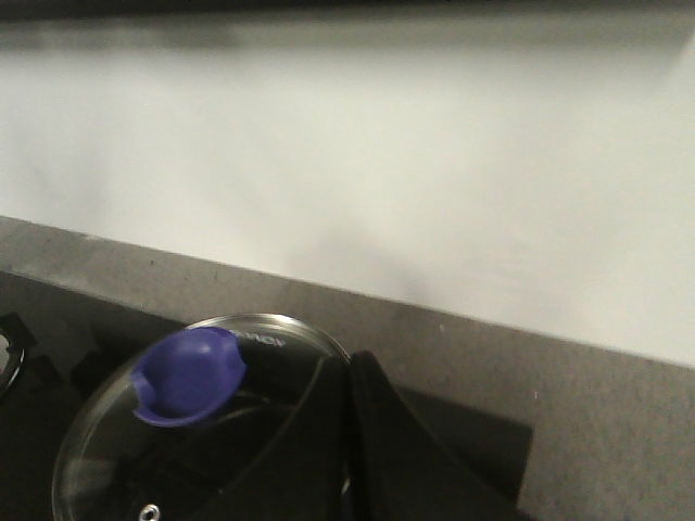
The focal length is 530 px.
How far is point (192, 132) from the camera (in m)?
0.523
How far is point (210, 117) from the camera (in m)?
0.505
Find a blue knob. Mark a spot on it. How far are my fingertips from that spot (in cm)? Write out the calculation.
Where the fingertips would meet: pixel (354, 393), depth ≈ 11.7 cm
Blue knob: pixel (187, 375), depth ≈ 28.2 cm
Forward = object depth - fingertip depth = 28.2 - 11.7 = 16.5 cm
Right of the fingertips ≈ -8.7 cm
Down from the fingertips ≈ 3.5 cm
Total distance = √(forward² + right² + down²) = √(16.5² + (-8.7)² + 3.5²) = 19.0 cm
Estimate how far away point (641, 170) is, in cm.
39.3
